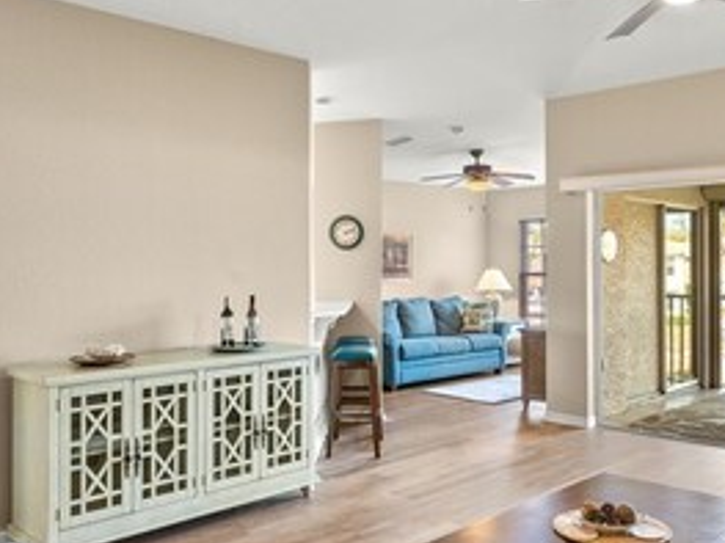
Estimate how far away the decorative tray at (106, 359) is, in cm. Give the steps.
Edges: (69, 359), (133, 357)
True size ≈ 31.9 cm
Apparent size = sqrt((133 - 69)^2 + (359 - 357)^2) = 64 px
Focal length ≈ 740 px
Distance from the camera = focal length * true size / apparent size = 740 * 31.9 / 64 = 368.8 cm
